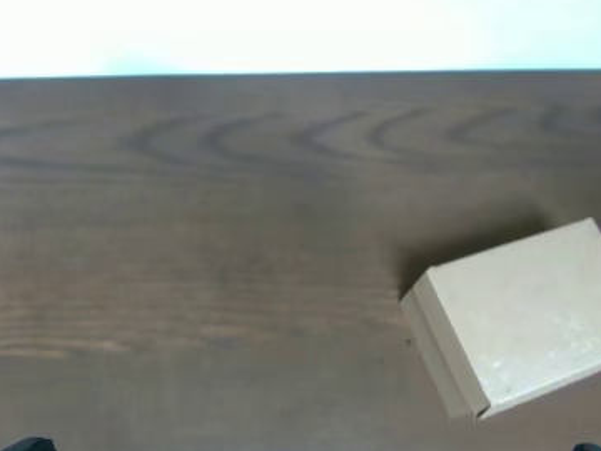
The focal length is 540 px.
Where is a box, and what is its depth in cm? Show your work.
Position in the image: (528, 316)
Edge pixels: (501, 245), (559, 386)
Size in the image = sqrt((559 - 501)^2 + (386 - 245)^2) = 152 px
Actual size: about 14.2 cm
Distance from the camera = focal length * actual size / size in the image = 540 * 14.2 / 152 = 50.4 cm
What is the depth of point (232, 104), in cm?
69.3
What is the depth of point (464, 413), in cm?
56.7
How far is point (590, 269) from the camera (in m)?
0.536
